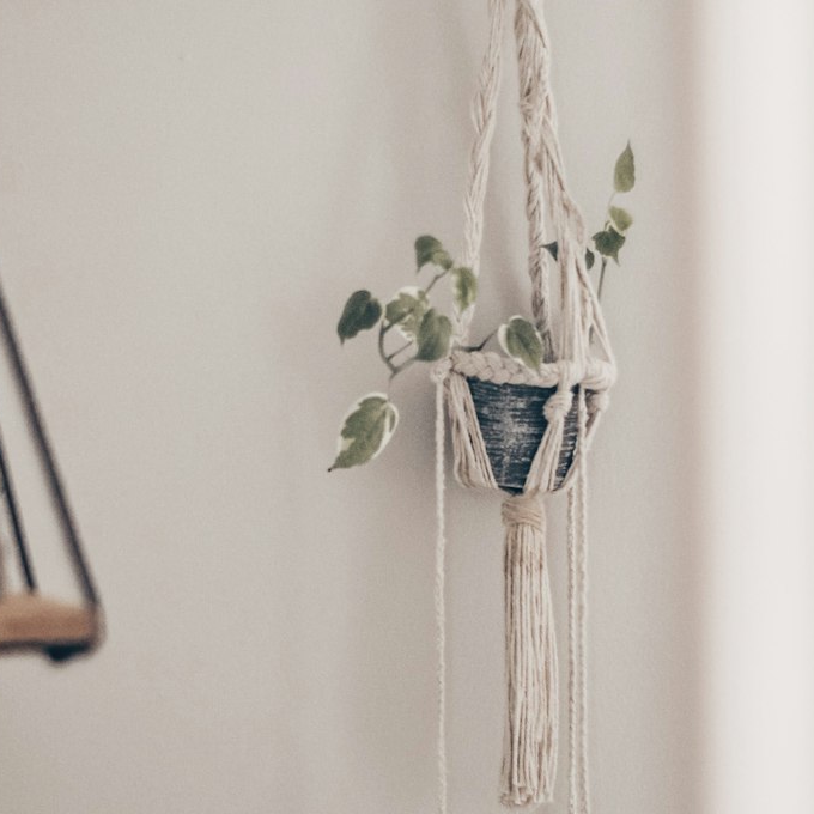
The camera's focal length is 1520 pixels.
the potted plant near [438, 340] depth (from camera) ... 1011 millimeters
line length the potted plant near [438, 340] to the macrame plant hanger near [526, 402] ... 78 millimeters
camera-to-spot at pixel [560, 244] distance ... 1071 millimeters
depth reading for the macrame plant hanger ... 1035 millimeters
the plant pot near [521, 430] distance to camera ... 1037 millimeters
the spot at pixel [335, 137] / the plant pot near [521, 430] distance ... 257 millimeters
